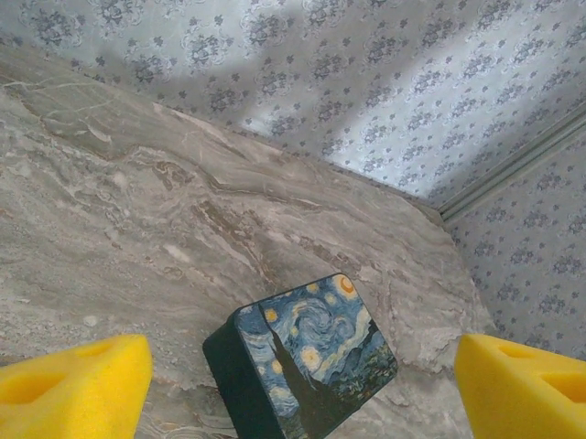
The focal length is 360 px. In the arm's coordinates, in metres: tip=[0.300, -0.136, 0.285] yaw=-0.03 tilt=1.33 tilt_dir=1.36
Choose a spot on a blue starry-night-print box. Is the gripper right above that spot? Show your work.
Blue starry-night-print box: pixel (302, 356)
Where the gripper would land: below the image
Gap right in the image ≈ 0.143 m
Gap up in the image ≈ 0.111 m
Image right, in the arm's axes = (cos(yaw), sin(yaw)) = (cos(-0.03), sin(-0.03)) = (1.000, -0.030)
Image up, in the arm's axes = (-sin(yaw), cos(yaw)) = (0.030, 1.000)
Move = gap right × image right + gap up × image up = 0.143 × (1.000, -0.030) + 0.111 × (0.030, 1.000) = (0.146, 0.107) m
New position = tip + move = (0.300, -0.136) + (0.146, 0.107) = (0.446, -0.029) m
Length of the move = √(0.146² + 0.107²) = 0.181 m
Lined up (within 0.02 m)? 0.181 ≥ 0.02, so no
